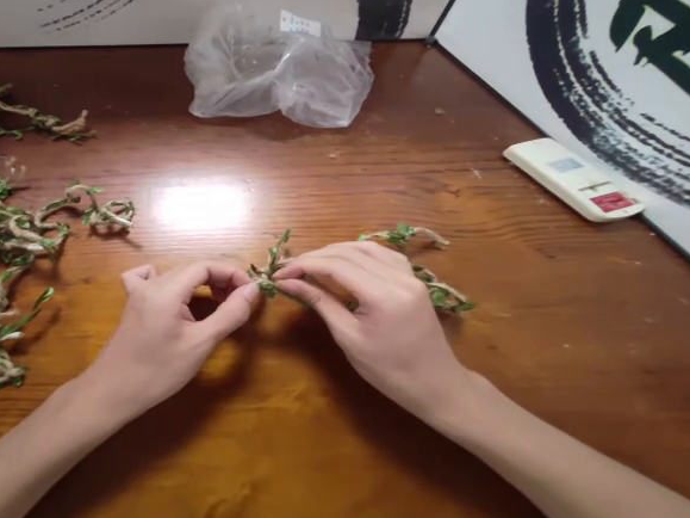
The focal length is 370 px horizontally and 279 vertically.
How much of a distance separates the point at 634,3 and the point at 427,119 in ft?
0.637

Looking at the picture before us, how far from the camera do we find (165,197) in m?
0.312

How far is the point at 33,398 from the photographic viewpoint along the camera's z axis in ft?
0.749

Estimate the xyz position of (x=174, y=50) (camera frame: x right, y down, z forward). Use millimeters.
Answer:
(-223, -381, 420)

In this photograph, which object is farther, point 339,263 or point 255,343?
point 255,343

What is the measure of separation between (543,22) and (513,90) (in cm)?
9.5

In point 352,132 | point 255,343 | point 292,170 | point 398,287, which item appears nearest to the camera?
point 398,287

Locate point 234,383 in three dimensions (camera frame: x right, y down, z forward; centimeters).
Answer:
(-7.7, 11.3, 27.8)

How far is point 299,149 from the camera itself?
0.385m

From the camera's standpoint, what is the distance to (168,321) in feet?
0.672

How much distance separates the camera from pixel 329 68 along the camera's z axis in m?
0.373

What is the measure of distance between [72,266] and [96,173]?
0.127m

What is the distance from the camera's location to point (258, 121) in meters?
0.392

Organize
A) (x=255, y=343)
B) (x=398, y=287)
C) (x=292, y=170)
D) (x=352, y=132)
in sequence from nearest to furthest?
1. (x=398, y=287)
2. (x=255, y=343)
3. (x=292, y=170)
4. (x=352, y=132)

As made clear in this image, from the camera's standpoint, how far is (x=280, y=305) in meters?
0.304

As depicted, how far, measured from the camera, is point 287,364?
0.950 feet

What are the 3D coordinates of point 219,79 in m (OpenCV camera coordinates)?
(-0.136, -0.274, 0.375)

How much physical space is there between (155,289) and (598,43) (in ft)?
1.628

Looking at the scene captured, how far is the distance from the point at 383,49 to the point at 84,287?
1.982 ft

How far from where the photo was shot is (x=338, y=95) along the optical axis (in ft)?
1.301

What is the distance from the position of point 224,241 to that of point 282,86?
0.728ft

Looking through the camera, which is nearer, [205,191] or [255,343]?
[255,343]
